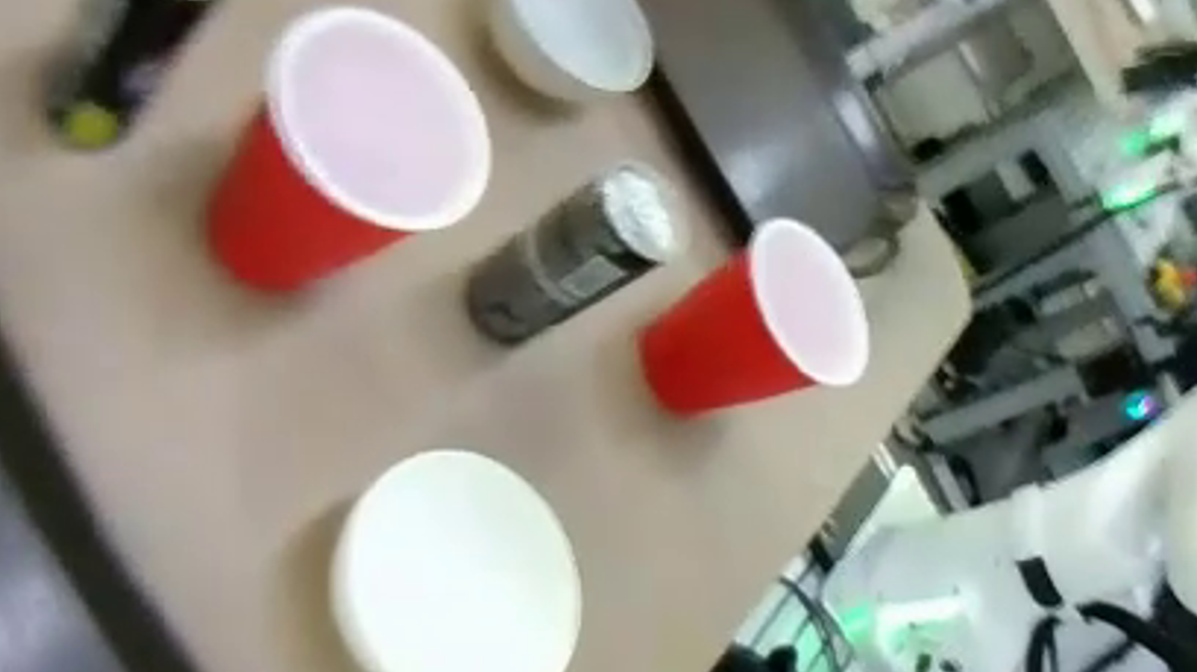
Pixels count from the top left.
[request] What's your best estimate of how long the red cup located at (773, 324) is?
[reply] close to 12.9 centimetres
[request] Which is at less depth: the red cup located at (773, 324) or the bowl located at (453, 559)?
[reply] That's the bowl.
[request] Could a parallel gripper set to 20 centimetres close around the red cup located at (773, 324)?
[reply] yes
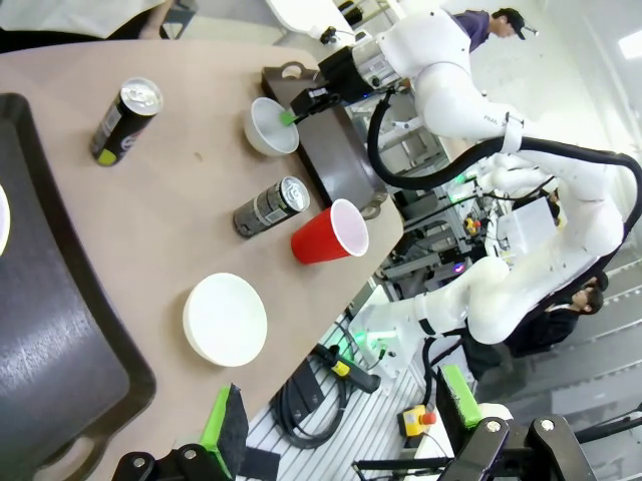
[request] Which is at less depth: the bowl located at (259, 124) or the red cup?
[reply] That's the red cup.
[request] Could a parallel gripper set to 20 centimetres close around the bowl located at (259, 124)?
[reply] yes
